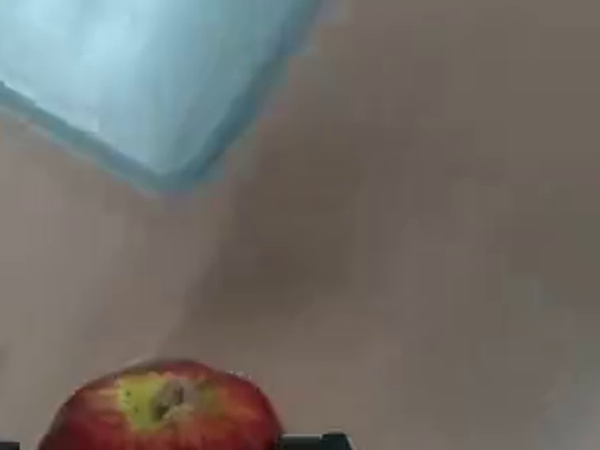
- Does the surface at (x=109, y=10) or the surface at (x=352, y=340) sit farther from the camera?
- the surface at (x=352, y=340)
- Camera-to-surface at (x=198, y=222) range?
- approx. 42.5 centimeters
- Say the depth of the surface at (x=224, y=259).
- approx. 43.2 centimeters
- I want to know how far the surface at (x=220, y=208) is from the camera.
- approx. 42.5 centimeters
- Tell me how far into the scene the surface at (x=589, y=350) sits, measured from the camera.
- approx. 48.2 centimeters
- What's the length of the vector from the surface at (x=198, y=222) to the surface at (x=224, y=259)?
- approx. 2.6 centimeters
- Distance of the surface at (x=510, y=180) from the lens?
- approx. 44.9 centimeters
